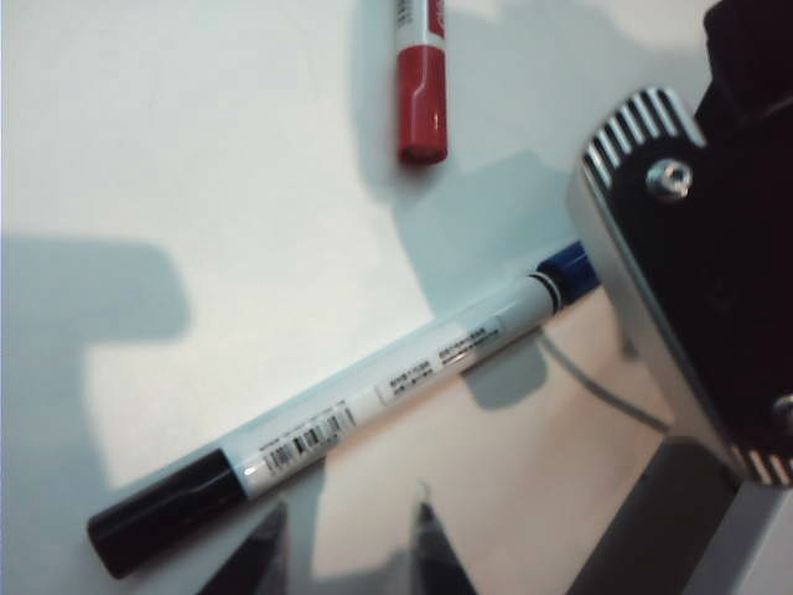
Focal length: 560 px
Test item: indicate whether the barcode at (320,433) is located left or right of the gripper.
left
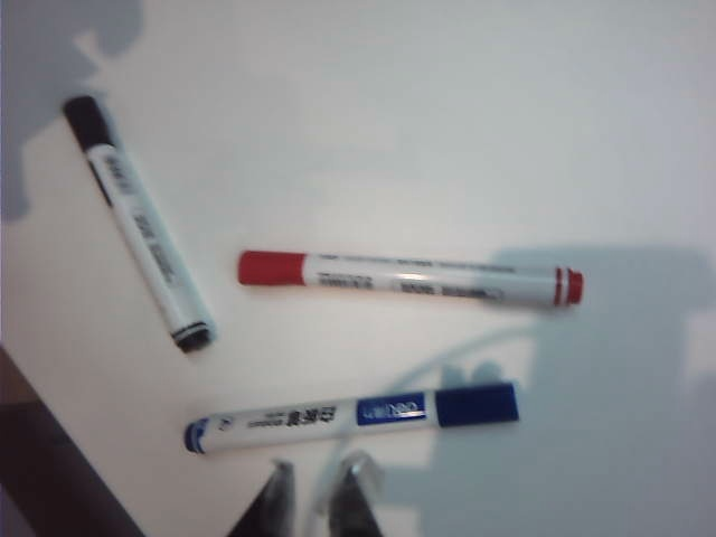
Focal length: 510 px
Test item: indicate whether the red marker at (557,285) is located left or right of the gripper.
right
